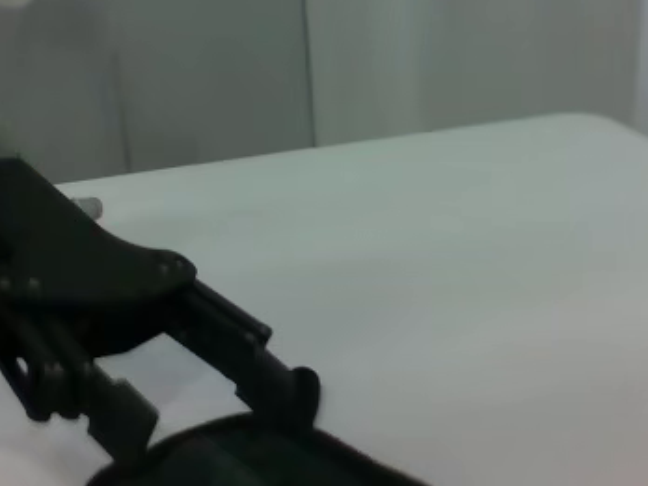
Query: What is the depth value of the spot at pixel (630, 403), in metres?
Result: approximately 0.487 m
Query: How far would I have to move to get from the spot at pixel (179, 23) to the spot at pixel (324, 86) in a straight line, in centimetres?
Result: approximately 25.5 cm
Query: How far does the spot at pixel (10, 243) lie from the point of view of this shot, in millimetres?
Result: approximately 392 mm
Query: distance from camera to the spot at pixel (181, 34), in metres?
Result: approximately 1.775 m
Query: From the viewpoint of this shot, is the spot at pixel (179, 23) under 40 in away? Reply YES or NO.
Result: NO
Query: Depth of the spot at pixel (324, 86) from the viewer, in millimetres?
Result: approximately 1732 mm
